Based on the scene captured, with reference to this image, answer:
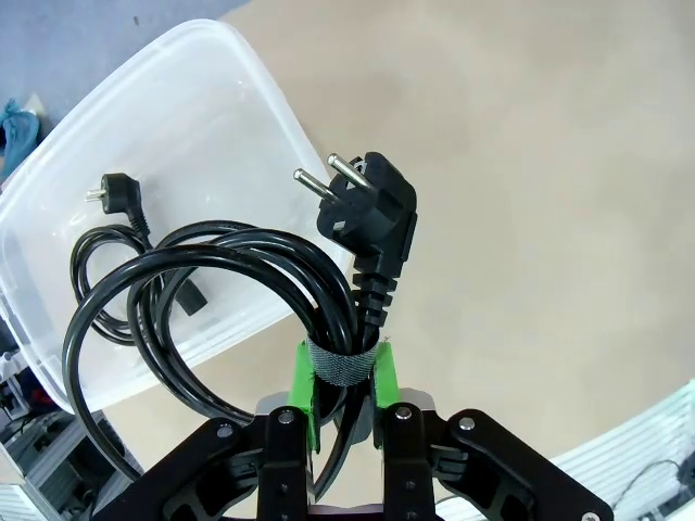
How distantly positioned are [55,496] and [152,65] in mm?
2073

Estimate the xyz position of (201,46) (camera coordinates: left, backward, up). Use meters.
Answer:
(0.098, -0.225, 0.150)

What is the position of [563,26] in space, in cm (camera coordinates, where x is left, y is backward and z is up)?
(-21.2, -29.1, 23.5)

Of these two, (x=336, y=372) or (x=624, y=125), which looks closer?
(x=336, y=372)

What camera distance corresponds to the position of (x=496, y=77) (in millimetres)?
312

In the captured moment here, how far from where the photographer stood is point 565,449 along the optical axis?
16.12 inches

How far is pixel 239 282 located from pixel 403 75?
24.4 cm

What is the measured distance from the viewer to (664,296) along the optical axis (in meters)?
0.353

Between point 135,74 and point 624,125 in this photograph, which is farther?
point 624,125

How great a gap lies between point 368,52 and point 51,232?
37.4 centimetres

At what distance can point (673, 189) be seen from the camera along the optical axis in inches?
12.65

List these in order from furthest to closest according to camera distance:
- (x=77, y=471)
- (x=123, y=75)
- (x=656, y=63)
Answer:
1. (x=77, y=471)
2. (x=656, y=63)
3. (x=123, y=75)

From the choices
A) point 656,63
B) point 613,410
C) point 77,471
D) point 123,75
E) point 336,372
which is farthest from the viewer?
point 77,471

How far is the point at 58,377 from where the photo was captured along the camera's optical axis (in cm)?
30.2

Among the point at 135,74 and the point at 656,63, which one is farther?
the point at 656,63

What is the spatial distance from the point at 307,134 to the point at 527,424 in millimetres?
394

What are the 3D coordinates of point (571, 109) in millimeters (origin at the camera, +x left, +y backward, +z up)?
(-216, -313, 152)

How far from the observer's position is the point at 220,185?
0.342m

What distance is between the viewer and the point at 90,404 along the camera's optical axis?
29.4 cm

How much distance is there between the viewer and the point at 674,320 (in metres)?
0.359

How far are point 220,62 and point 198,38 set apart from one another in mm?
38

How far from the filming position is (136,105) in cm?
26.5

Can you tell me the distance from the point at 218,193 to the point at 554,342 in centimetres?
36.9
